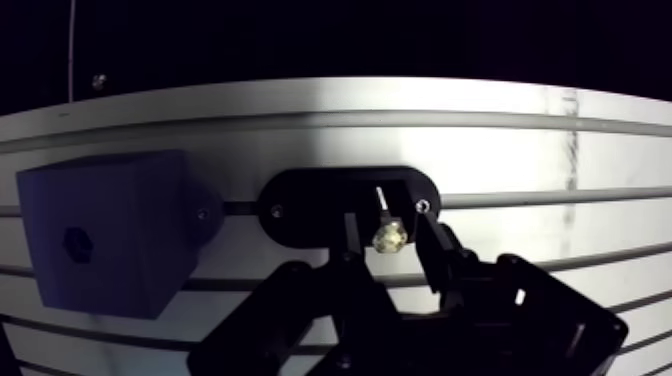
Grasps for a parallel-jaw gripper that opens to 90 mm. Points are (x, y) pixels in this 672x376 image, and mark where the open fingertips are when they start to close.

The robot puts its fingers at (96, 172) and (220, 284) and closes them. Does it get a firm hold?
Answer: No

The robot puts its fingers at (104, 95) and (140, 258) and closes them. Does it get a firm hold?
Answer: No

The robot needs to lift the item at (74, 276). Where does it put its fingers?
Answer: [[141, 141], [171, 306]]

